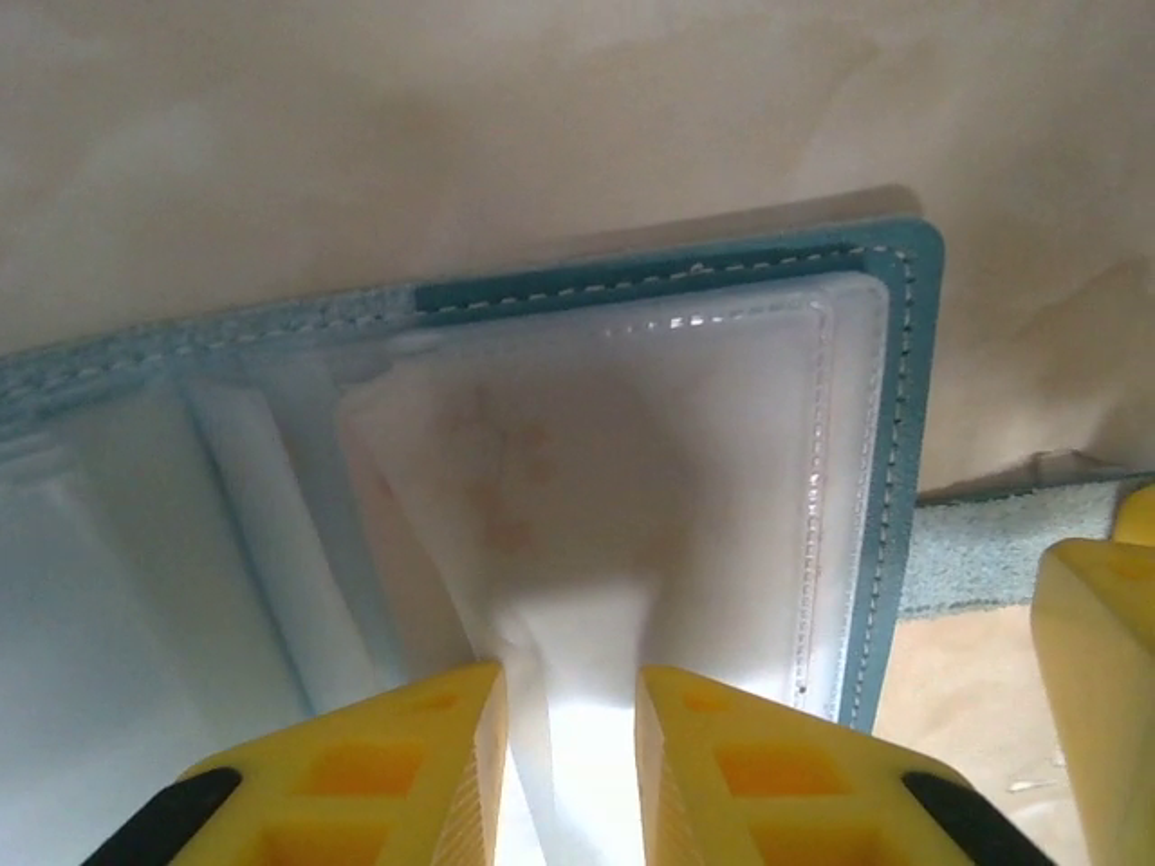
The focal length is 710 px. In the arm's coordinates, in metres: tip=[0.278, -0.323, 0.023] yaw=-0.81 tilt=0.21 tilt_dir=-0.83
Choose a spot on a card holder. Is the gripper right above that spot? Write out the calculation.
Card holder: pixel (672, 273)
Where the gripper would land: (559, 656)
Offset right in the image ≈ 0.012 m
Offset up in the image ≈ 0.053 m
Image right, in the arm's axes = (cos(yaw), sin(yaw)) = (cos(-0.81), sin(-0.81)) = (0.689, -0.724)
Image up, in the arm's axes = (-sin(yaw), cos(yaw)) = (0.724, 0.689)
Move = offset right × image right + offset up × image up = 0.012 × (0.689, -0.724) + 0.053 × (0.724, 0.689) = (0.047, 0.028) m
Target = tip + move = (0.278, -0.323) + (0.047, 0.028) = (0.325, -0.295) m
Length of the move = √(0.047² + 0.028²) = 0.055 m
Lined up (within 0.02 m)? 0.055 ≥ 0.02, so no
